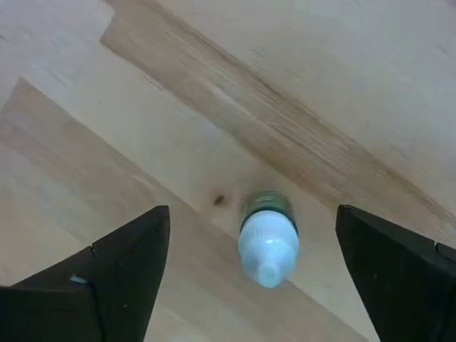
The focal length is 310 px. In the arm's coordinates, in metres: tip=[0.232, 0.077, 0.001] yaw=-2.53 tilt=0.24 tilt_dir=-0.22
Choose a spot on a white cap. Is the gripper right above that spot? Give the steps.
White cap: at (269, 237)
Spot straight below the gripper: (261, 224)
Error right in the picture ≈ 0.004 m
Error up in the picture ≈ 0.006 m (as if seen from straight overhead; perspective puts the point's pixel below the landing spot)
Picture right, in the arm's axes = (cos(yaw), sin(yaw)) = (cos(-2.53), sin(-2.53)) = (-0.819, -0.574)
Picture up, in the arm's axes = (-sin(yaw), cos(yaw)) = (0.574, -0.819)
Move = error right × picture right + error up × picture up = 0.004 × (-0.819, -0.574) + 0.006 × (0.574, -0.819) = (0.000, -0.007) m
Target = tip + move = (0.232, 0.077) + (0.000, -0.007) = (0.232, 0.070) m
Distance to move = √(0.000² + (-0.007)²) = 0.007 m
Lined up (within 0.02 m)? 0.007 < 0.02, so yes
